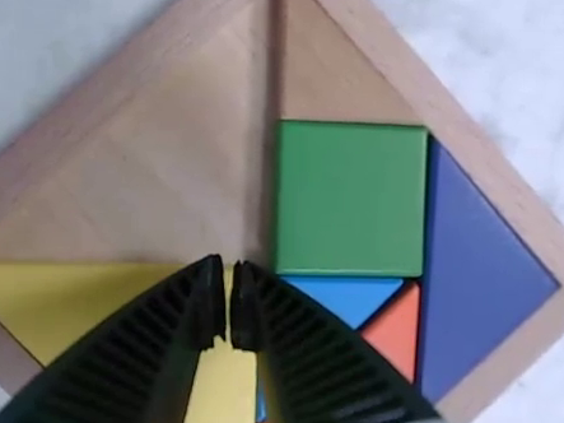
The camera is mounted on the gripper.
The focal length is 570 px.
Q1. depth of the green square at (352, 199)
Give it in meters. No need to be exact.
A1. 0.13

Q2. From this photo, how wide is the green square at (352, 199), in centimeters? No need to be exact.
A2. 4

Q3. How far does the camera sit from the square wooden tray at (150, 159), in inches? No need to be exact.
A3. 5

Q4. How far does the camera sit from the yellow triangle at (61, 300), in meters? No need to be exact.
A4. 0.13

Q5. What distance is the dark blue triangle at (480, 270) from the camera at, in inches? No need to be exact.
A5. 5

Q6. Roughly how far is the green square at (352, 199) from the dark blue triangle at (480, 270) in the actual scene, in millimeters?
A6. 36

